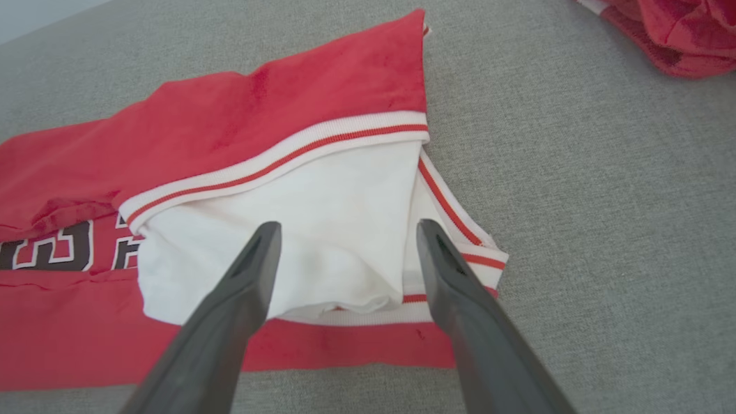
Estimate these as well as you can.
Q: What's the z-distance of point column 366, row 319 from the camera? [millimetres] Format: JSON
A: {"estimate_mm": 151}
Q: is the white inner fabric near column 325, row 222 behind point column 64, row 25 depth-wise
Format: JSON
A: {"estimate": false}
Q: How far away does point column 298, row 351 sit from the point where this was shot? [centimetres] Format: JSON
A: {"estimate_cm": 15.5}
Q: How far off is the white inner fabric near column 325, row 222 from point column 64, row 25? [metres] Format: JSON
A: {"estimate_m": 0.417}
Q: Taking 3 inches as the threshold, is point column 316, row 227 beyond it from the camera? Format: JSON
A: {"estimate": true}
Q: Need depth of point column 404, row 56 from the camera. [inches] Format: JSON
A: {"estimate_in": 6.7}
